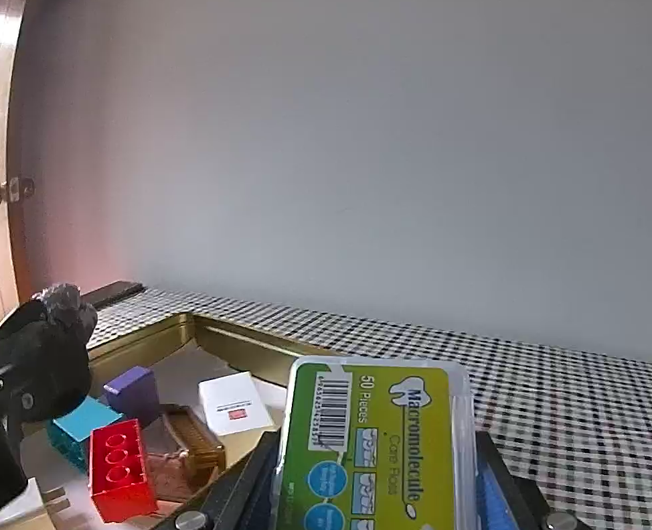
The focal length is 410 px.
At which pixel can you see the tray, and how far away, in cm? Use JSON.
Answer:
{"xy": [241, 343], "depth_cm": 34.8}

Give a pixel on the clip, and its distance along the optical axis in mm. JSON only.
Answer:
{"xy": [66, 300], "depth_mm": 140}

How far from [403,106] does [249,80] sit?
232 mm

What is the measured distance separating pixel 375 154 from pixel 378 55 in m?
0.13

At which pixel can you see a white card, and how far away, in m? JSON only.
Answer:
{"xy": [235, 403], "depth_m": 0.257}

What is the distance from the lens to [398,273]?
0.51 meters

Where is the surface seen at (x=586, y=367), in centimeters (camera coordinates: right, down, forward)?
(28.4, 10.3, 37.2)

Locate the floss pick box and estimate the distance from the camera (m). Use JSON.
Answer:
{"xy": [372, 497], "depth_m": 0.084}

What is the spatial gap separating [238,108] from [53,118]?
0.57 m

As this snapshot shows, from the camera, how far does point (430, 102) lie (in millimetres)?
457

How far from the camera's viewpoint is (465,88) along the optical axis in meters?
0.44

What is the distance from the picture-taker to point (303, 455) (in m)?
0.09

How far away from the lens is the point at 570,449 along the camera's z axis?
24.1 cm

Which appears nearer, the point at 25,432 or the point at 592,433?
the point at 25,432

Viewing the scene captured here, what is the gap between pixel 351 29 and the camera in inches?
18.82

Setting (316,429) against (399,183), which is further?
(399,183)

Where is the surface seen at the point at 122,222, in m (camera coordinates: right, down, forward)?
(-0.385, -0.092, 0.711)

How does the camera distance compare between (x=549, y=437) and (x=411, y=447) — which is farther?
(x=549, y=437)

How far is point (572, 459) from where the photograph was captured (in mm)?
228

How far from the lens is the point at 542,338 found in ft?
1.46

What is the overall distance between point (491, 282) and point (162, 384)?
14.78 inches
